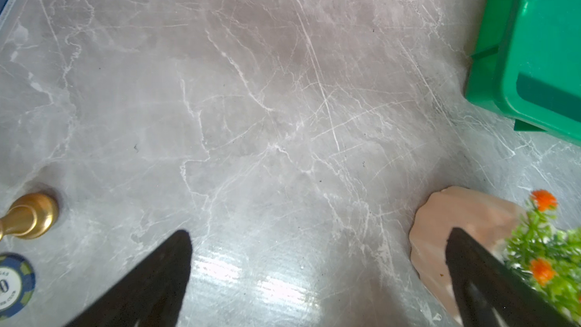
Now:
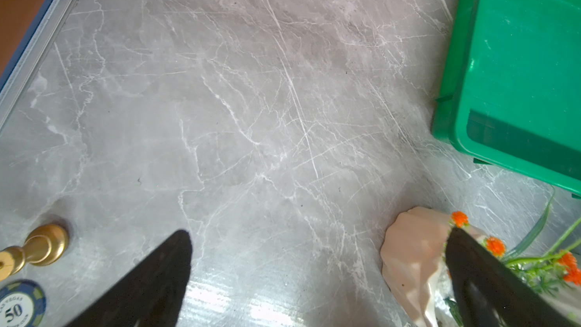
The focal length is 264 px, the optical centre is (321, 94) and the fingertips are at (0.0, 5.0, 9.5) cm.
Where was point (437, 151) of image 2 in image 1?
[477, 124]
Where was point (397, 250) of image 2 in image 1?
[430, 234]
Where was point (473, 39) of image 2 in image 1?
out of view
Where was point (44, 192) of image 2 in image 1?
[29, 157]
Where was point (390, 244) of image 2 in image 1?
[420, 227]
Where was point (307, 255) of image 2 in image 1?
[326, 236]
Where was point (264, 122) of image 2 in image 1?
[278, 86]
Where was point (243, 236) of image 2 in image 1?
[254, 213]
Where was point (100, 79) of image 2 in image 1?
[88, 30]
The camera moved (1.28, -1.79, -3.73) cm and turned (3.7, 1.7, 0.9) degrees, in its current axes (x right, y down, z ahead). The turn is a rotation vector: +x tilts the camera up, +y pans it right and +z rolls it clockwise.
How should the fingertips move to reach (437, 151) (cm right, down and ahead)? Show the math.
Same point in image 1: (477, 124)
Lens distortion: small
With the camera's turn undone = (477, 124) rotated by (-3.7, -1.7, -0.9) degrees = (469, 138)
Parallax in x = 469 - 437 = 32 px
Pixels from centre = 469 - 321 = 148 px
Depth = (focal length × move right - pixels from centre × move ahead) / parallax = (264 × 1.28 - 148 × (-3.73)) / 32 = (337.92 - (-552.04)) / 32 = 889.96 / 32 = 27.8 cm
Right of the camera ≈ 12.3 cm
Down from the camera ≈ 5.6 cm
Offset = (right, down, depth) - fingertips = (12.3, 5.6, 27.8) - (0.0, 5.0, 9.5) = (12.3, 0.6, 18.3) cm
Is that point where the fingertips would close? no
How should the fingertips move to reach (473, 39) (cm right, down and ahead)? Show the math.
Same point in image 1: out of view, so can't triangulate
Depth ≈ 24.4 cm
Right of the camera ≈ 14.0 cm
Down from the camera ≈ -4.7 cm
Offset = (right, down, depth) - fingertips = (14.0, -4.7, 24.4) - (0.0, 5.0, 9.5) = (14.0, -9.7, 14.9) cm
Is that point where the fingertips would close? no
